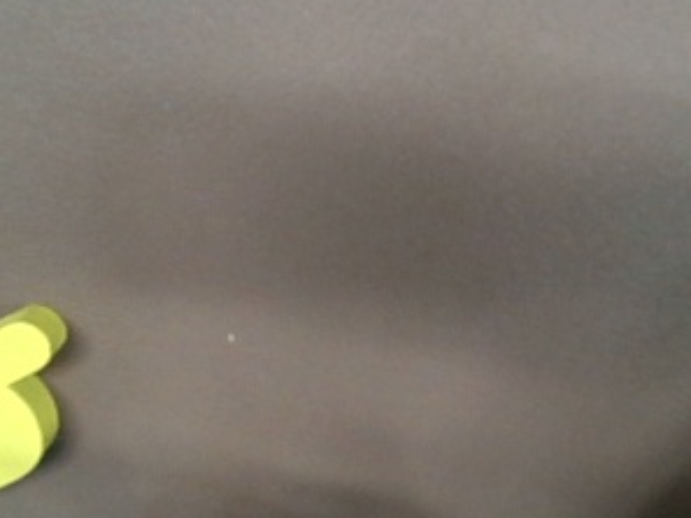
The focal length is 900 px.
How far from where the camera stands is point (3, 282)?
139 mm

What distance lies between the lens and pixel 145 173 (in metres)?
0.133

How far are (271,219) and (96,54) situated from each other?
3.4cm

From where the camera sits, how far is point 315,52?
0.126m

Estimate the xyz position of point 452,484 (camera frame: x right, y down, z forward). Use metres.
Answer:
(0.017, 0.037, 0.146)

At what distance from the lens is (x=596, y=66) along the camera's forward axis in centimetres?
12.6

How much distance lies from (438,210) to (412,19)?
27 millimetres

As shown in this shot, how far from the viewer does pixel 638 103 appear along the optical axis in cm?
12.7

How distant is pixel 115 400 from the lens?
14.4 cm

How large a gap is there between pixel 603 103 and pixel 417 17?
29 mm

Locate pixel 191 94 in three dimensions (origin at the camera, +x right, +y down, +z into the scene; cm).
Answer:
(-2.2, -2.3, 12.9)

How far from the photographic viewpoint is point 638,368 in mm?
139

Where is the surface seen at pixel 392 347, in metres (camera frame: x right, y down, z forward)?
(0.007, 0.014, 0.140)

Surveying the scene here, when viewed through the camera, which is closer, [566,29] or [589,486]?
[566,29]

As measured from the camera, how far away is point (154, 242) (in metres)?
0.136

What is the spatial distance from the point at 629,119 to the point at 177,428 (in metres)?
0.084

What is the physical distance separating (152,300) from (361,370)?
3.4cm

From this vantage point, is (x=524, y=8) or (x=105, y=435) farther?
(x=105, y=435)

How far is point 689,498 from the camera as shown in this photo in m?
0.145

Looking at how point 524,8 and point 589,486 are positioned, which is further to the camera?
point 589,486

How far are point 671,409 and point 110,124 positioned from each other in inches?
3.78
